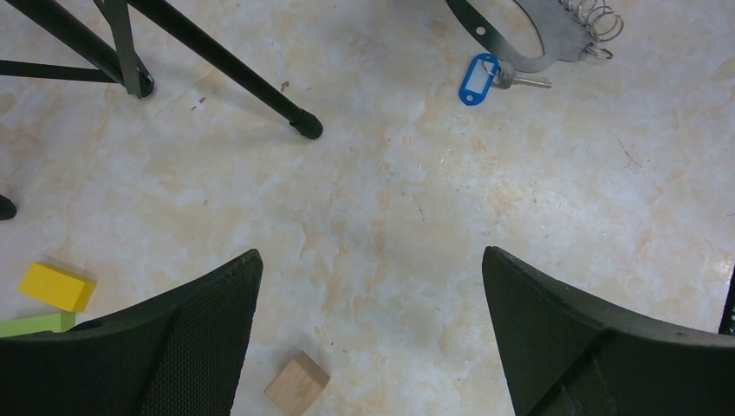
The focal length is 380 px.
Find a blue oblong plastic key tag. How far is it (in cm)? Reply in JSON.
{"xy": [478, 78], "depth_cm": 31.4}
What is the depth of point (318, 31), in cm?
33.5
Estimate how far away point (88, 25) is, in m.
0.351
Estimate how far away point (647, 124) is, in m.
0.301
